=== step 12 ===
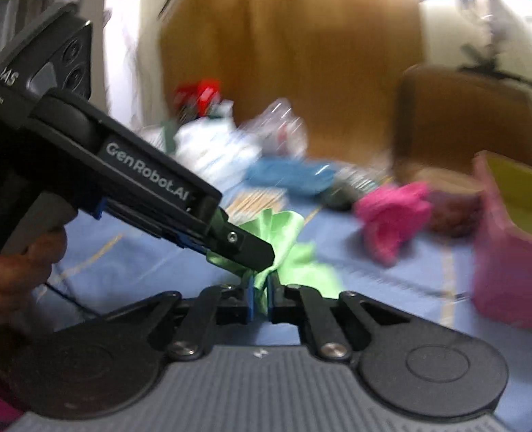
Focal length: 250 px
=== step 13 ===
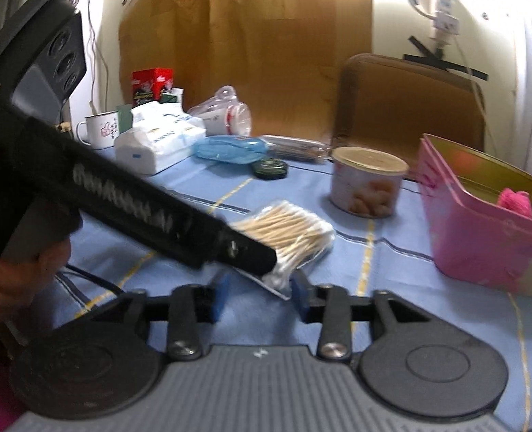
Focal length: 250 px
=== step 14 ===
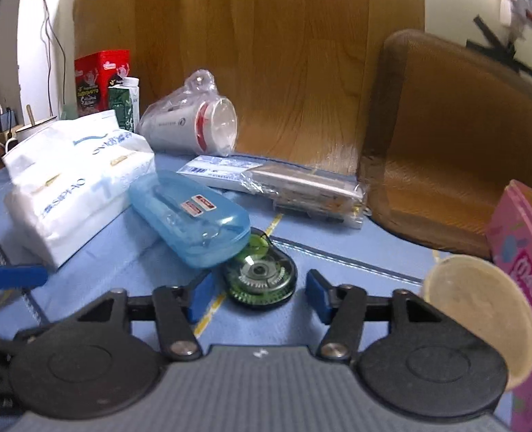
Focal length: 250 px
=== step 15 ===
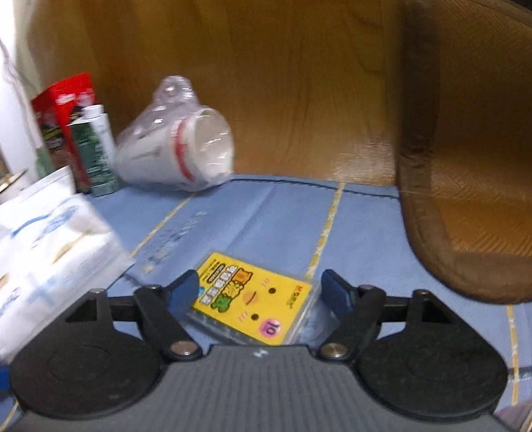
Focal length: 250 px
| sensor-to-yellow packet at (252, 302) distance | 13.6 centimeters |
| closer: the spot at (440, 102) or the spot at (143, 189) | the spot at (440, 102) |
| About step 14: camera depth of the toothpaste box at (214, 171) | 28.0 centimeters |
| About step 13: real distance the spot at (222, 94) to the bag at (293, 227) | 50.4 centimeters |
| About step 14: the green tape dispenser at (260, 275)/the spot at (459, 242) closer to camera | the green tape dispenser at (260, 275) |
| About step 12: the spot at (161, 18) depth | 59.3 centimeters |
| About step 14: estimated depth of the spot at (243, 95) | 39.3 centimeters |
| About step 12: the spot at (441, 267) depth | 18.2 centimeters |
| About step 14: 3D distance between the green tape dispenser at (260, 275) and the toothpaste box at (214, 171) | 16.4 centimeters |
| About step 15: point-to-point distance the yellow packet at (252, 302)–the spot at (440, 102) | 24.2 centimeters |
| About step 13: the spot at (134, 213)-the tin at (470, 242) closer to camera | the spot at (134, 213) |
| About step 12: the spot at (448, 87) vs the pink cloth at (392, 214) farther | the spot at (448, 87) |
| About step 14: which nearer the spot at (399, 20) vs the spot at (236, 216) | the spot at (236, 216) |
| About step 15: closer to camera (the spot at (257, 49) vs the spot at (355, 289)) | the spot at (355, 289) |
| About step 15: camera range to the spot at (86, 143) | 26.6 centimeters |
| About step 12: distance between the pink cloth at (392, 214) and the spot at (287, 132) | 35.2 centimeters |
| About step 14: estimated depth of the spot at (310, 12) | 28.3 centimeters |
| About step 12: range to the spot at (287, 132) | 49.9 centimeters |
